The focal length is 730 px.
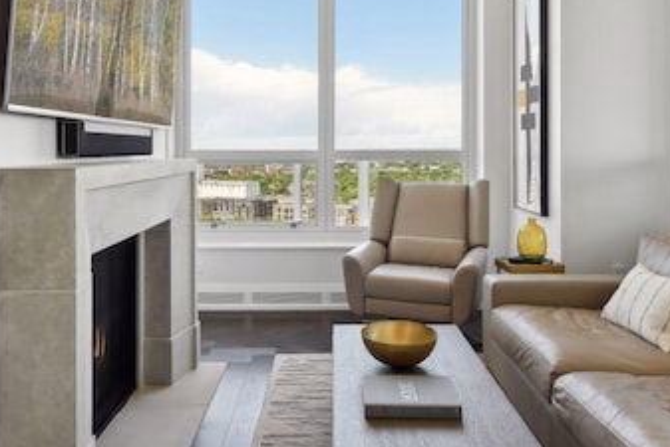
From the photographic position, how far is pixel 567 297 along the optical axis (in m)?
3.56

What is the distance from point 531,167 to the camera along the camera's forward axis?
180 inches

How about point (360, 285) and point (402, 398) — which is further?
point (360, 285)

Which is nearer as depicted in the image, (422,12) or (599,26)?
(599,26)

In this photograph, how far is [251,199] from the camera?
564 cm

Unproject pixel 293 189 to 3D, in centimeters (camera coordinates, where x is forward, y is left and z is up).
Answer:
(565, 33, 27)

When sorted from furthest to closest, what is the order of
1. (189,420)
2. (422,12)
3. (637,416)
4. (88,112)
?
(422,12)
(189,420)
(88,112)
(637,416)

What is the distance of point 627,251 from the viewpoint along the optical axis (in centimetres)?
410

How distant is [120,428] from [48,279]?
1.26 metres

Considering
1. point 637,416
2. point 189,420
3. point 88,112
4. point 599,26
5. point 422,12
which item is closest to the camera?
point 637,416

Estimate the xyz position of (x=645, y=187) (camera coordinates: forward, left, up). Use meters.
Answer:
(4.05, -1.72, 0.20)

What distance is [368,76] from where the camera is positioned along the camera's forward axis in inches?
219

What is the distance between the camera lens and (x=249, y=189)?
5.64 m

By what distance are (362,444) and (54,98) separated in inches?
55.9

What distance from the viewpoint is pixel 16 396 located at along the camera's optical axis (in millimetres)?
2217

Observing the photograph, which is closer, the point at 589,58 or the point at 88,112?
the point at 88,112

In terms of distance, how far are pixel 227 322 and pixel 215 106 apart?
5.42 feet

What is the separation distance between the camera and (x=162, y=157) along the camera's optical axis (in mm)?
4172

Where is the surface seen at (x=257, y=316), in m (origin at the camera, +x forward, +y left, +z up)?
(5.31, 0.56, -0.66)

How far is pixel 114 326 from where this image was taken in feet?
11.3

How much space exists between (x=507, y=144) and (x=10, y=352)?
3902 mm

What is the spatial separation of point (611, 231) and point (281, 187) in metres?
2.52

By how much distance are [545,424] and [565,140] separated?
1.79 meters
